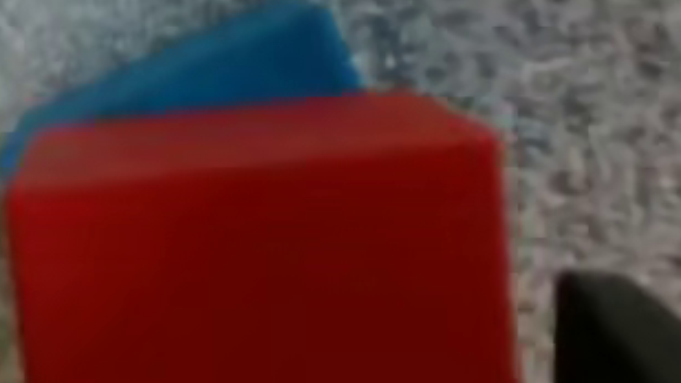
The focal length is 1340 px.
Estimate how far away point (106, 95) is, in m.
0.139
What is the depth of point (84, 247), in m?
0.106
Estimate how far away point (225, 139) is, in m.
0.119
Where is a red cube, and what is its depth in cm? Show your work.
Pixel: (265, 320)
Opposite edges: (23, 339), (507, 301)
Size in pixels = √((507 − 23)² + (339 − 301)²) = 485 px
True size ≈ 3.8 cm
Distance from the camera = focal length × true size ÷ size in pixels = 1340 × 3.8 ÷ 485 = 10.5 cm
